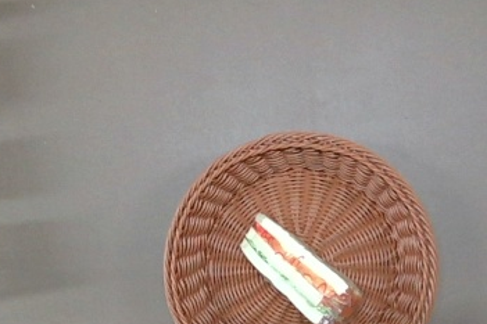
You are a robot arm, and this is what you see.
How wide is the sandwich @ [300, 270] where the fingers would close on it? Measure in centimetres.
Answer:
5.1 cm
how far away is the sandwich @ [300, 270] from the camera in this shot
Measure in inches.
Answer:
21.0 in
